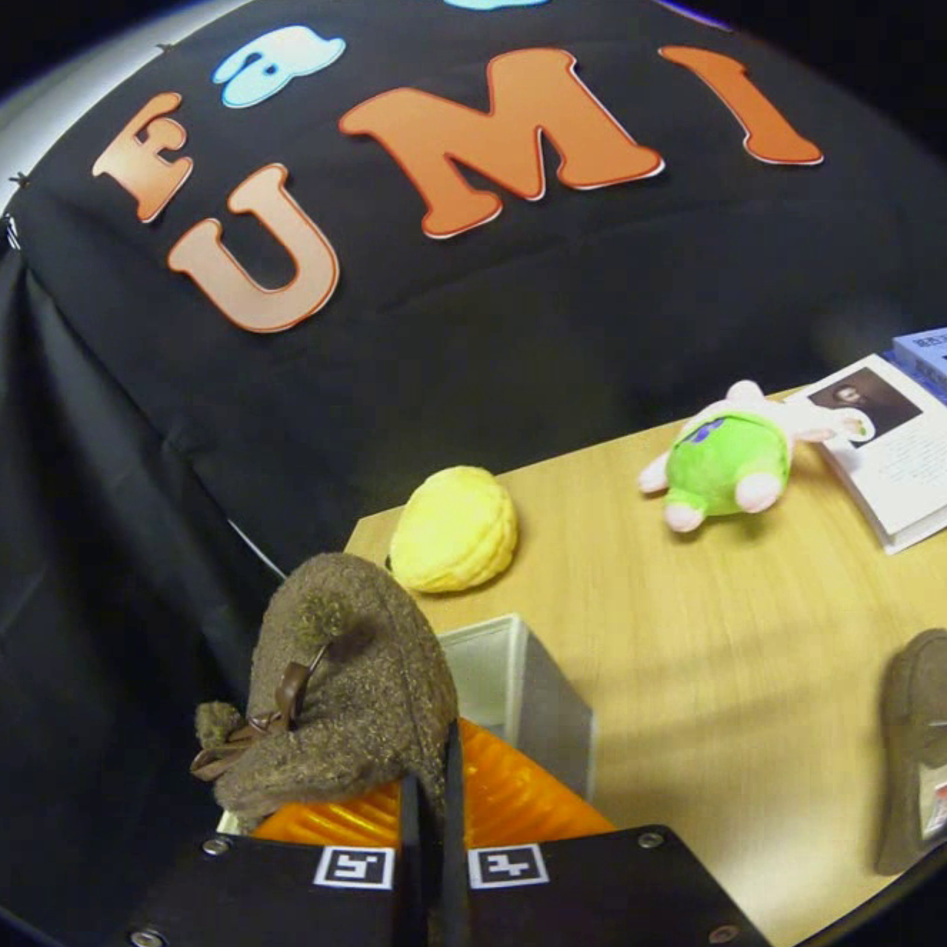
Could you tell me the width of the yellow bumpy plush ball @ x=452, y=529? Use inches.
My estimate is 5.7in.
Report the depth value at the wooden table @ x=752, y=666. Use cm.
29.5cm from the camera.
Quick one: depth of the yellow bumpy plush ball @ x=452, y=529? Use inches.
The yellow bumpy plush ball @ x=452, y=529 sits about 19.6in away.
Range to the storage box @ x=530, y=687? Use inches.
Around 9.1in.
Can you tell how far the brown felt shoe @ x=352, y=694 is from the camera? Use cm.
Roughly 12.6cm.
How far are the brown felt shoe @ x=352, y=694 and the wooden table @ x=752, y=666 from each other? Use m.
Close to 0.330m.
